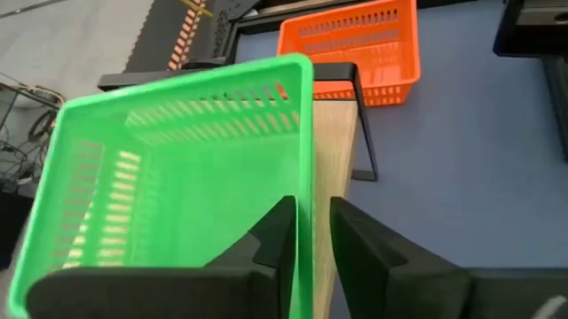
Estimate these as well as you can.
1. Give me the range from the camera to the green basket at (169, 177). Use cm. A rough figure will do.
21cm
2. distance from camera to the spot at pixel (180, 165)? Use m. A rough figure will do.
0.21m
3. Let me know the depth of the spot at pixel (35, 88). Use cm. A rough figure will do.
221cm
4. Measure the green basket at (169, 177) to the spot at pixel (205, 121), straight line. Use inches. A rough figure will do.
2in
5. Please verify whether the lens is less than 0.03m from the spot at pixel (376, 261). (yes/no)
No
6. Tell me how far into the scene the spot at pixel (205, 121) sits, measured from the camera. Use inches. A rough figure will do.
7in
